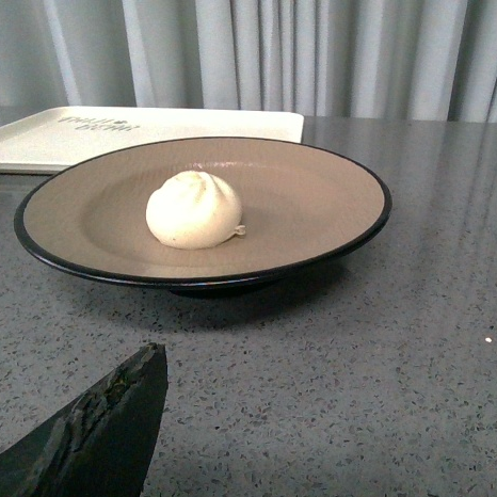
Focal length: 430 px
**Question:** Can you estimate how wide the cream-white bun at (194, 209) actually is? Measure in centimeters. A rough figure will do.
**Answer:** 6 cm

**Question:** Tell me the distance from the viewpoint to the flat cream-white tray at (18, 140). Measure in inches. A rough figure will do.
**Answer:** 21 in

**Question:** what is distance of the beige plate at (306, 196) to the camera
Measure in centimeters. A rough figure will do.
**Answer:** 31 cm

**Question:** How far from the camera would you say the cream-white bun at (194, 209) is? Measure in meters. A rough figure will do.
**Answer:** 0.24 m

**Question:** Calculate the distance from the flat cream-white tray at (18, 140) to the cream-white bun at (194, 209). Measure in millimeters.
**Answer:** 444 mm

